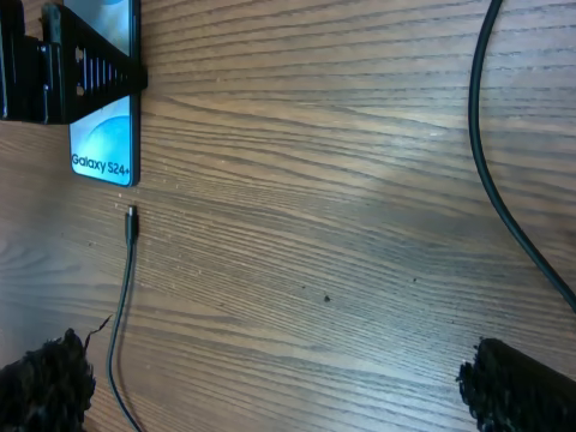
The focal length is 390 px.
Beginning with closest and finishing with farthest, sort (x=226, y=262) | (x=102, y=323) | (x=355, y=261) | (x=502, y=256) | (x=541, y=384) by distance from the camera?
(x=541, y=384) < (x=502, y=256) < (x=355, y=261) < (x=226, y=262) < (x=102, y=323)

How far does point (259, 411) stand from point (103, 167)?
23.7 cm

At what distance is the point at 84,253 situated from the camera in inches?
14.54

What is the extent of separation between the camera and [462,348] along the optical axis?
0.232 m

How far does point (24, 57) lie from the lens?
0.701ft

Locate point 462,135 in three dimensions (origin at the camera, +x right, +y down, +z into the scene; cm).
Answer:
(9.4, -4.3, 20.8)

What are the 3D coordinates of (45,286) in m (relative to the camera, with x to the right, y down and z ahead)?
(-0.259, 0.075, 0.411)

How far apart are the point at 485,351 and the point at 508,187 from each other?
14.0cm

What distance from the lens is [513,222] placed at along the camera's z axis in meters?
0.196

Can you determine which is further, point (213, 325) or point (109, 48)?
point (213, 325)

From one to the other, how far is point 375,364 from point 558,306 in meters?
0.114

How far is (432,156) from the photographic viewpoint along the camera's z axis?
0.710 ft

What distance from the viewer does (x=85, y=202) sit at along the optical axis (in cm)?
35.3

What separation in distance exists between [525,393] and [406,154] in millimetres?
164

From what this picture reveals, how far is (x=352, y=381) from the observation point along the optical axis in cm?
27.0

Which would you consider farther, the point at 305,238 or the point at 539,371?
the point at 305,238

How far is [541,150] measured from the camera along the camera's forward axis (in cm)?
19.4
